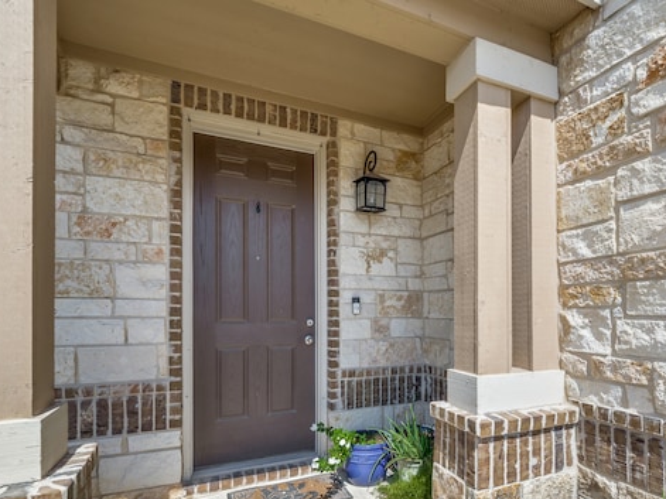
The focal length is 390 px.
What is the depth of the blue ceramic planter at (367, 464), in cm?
238.9
